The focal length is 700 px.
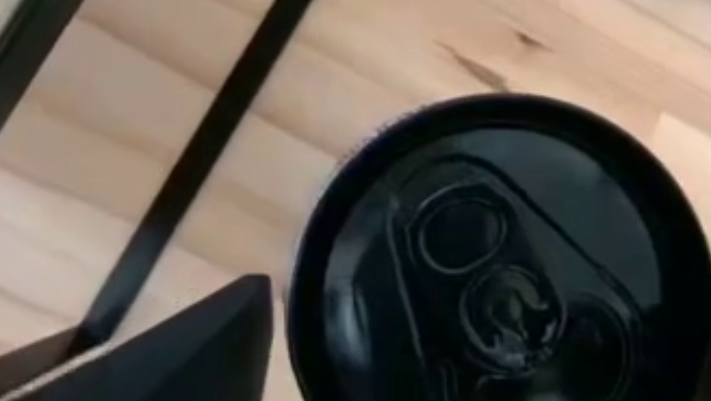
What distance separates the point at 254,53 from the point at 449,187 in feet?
0.520

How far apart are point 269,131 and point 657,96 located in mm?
138

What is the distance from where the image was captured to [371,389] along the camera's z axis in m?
0.101

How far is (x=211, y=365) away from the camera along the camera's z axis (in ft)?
0.277

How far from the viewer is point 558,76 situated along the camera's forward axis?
24.4cm

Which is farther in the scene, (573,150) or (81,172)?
(81,172)

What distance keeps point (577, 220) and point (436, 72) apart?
15.3 centimetres

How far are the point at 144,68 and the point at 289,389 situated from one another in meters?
0.117

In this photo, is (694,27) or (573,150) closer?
(573,150)

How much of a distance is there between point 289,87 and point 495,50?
73mm

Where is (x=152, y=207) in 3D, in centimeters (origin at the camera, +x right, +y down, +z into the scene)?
(-6.6, 0.2, 24.1)

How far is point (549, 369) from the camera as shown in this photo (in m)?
0.098

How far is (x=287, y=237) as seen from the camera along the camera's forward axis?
9.48 inches

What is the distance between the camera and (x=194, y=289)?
9.45 inches

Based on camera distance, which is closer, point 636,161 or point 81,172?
point 636,161

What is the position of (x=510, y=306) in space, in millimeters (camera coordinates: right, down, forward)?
(22, 15, 98)

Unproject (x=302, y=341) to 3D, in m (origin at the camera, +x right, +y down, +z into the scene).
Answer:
(-0.007, 0.020, 0.101)

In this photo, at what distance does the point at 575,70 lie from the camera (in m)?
0.244

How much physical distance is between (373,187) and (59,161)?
0.172 m

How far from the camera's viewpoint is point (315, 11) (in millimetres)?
243

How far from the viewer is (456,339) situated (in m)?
0.099
